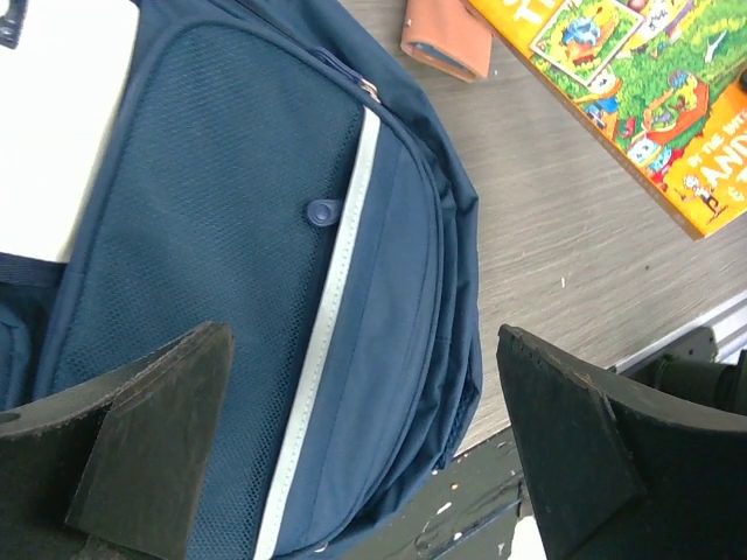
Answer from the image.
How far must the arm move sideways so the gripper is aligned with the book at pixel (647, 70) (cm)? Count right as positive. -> 13.8
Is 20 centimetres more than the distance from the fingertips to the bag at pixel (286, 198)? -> Yes
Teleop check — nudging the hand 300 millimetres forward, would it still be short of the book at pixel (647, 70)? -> No
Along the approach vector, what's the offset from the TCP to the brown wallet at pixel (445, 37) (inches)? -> 10.9
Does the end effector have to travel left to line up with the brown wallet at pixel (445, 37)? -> No
